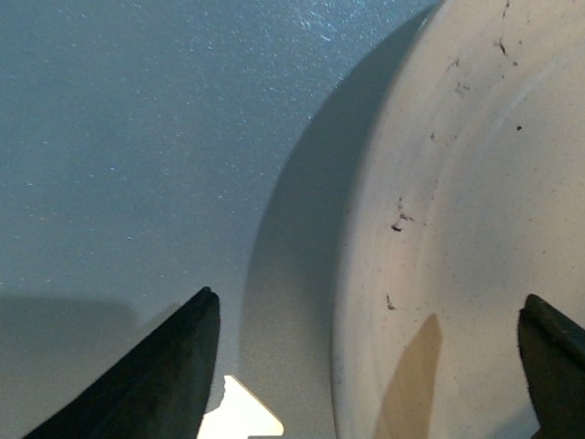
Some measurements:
viewer distance to pixel (559, 304) = 4.9 in.
pixel (103, 196)–pixel (0, 333) distance = 1.5 in.
pixel (2, 177) depth = 4.3 in.
sensor-to-pixel (531, 90) distance = 4.6 in.
real distance pixel (531, 90) to pixel (218, 273) = 3.6 in.
camera-to-pixel (218, 273) distance = 4.7 in.
pixel (475, 177) z-depth = 4.5 in.
